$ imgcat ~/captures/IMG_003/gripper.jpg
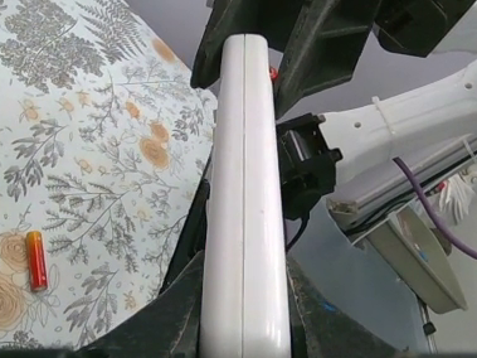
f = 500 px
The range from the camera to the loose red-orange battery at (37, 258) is 34.1 cm.
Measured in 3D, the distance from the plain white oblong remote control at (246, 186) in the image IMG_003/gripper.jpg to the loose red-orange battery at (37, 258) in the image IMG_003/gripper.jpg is 27.4 cm.
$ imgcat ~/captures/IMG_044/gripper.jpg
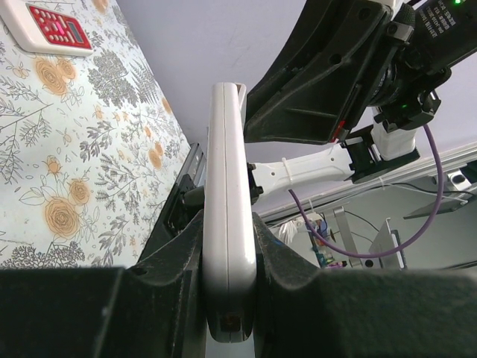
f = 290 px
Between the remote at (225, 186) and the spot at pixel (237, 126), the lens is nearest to the remote at (225, 186).
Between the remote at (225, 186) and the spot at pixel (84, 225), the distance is 25.5 cm.
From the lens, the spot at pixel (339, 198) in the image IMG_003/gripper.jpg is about 86.5 cm away.
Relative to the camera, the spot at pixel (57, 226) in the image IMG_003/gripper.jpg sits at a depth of 38.1 cm.
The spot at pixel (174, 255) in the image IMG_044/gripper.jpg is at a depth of 9.0 cm.
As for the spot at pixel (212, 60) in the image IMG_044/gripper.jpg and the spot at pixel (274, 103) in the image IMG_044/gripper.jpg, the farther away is the spot at pixel (212, 60) in the image IMG_044/gripper.jpg.
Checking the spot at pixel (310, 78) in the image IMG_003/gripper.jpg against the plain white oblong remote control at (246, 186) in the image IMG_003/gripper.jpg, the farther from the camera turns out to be the spot at pixel (310, 78) in the image IMG_003/gripper.jpg.
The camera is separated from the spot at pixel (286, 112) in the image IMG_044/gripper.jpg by 20.3 cm.
